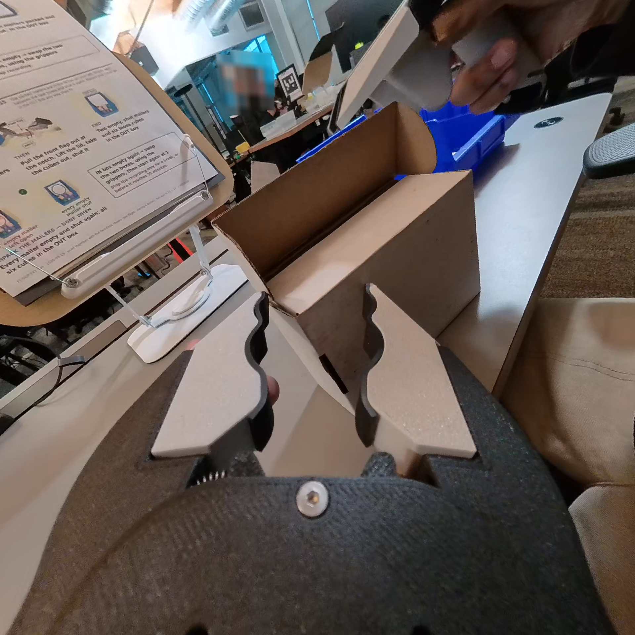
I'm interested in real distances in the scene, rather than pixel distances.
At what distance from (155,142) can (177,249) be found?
186.2 cm

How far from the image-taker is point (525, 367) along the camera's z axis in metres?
0.264

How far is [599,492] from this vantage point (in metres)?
0.182

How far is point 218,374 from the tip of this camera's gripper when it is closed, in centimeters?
8.3

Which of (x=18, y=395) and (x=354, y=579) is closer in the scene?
(x=354, y=579)

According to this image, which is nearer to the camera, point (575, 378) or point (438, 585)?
point (438, 585)

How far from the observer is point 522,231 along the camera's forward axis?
0.266 m

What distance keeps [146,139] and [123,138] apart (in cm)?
2.5

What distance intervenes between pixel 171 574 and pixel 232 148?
5688 mm

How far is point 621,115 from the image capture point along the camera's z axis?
1.586 m

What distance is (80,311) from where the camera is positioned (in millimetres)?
1893

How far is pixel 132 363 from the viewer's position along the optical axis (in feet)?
1.345

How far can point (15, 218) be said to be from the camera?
279 millimetres

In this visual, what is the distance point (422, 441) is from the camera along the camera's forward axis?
2.52 inches

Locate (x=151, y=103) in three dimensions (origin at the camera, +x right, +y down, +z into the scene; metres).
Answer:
(-0.225, -0.291, 0.361)

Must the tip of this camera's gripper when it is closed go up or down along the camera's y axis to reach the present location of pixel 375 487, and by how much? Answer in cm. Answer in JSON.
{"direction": "down", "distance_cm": 4.8}

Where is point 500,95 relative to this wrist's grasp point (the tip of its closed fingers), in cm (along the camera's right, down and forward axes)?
(14.0, -15.5, 5.0)

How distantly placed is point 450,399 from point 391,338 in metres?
0.029

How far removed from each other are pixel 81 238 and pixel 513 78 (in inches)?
17.05

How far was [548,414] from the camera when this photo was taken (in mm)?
232

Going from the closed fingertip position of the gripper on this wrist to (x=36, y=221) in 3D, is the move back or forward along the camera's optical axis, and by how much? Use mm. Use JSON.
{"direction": "forward", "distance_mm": 134}

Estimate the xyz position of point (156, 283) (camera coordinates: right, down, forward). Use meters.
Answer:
(-0.404, -0.084, 0.670)

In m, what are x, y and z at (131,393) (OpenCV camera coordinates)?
(-0.243, 0.099, 0.349)

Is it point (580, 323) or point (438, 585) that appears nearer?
point (438, 585)

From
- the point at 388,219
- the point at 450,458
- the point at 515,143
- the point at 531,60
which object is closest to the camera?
the point at 450,458

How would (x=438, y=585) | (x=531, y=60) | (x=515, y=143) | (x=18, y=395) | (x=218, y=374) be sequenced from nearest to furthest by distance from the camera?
(x=438, y=585) → (x=218, y=374) → (x=531, y=60) → (x=515, y=143) → (x=18, y=395)

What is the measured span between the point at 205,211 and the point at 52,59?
0.762 ft
